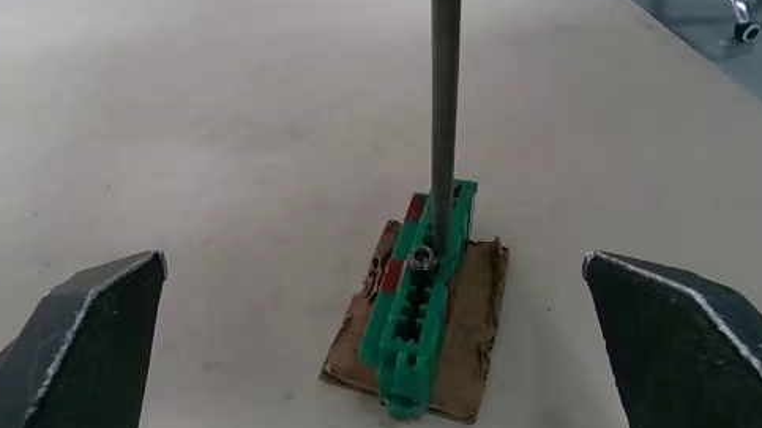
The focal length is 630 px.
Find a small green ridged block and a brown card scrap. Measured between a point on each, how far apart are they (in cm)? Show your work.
Small green ridged block: at (407, 326), depth: about 9.9 cm
Brown card scrap: at (474, 322), depth: about 11.1 cm
Offset in the image plane: about 1.3 cm
Depth offset = 11.1 - 9.9 = 1.2 cm
Straight-line distance = sqrt(offset in the image plane^2 + depth offset^2) = sqrt(1.3^2 + 1.2^2) = 1.8 cm
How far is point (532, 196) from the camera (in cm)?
13.8
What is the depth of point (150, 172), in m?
0.154
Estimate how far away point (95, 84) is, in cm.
18.6
